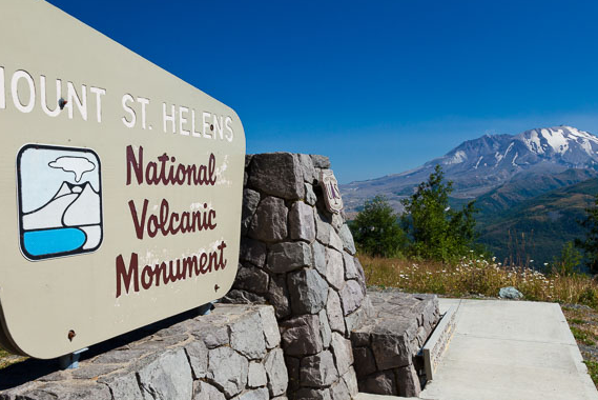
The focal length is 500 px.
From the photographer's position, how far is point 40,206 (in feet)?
7.03

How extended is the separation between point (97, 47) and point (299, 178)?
6.23 feet

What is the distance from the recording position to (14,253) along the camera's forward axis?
2036mm

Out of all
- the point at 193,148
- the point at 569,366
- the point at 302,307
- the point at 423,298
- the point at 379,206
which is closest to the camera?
the point at 193,148

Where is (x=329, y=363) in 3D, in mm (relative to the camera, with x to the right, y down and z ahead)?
(245, 1334, 4092)

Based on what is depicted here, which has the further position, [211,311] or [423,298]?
[423,298]

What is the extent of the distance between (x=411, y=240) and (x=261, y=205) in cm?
2430

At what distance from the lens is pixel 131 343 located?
9.59 feet

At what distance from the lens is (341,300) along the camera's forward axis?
4460mm

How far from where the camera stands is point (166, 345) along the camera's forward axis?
285 centimetres

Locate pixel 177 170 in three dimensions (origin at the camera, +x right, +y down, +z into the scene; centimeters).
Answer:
(-77, -19, 312)

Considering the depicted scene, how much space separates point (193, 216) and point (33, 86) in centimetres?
141

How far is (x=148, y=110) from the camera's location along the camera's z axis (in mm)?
2885

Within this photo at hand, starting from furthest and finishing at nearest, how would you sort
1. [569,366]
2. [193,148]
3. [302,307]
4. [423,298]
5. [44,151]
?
[423,298] → [569,366] → [302,307] → [193,148] → [44,151]

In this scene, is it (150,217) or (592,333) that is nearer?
(150,217)

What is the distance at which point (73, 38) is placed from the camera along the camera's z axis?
2395mm

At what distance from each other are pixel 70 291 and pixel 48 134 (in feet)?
2.42

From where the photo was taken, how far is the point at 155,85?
2958mm

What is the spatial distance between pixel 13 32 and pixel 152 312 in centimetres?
165

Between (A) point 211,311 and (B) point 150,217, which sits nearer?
(B) point 150,217

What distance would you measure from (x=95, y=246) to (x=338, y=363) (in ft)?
8.29

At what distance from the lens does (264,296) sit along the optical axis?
13.2 ft

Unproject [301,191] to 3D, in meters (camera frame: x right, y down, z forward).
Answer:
(0.01, -0.07, 4.03)
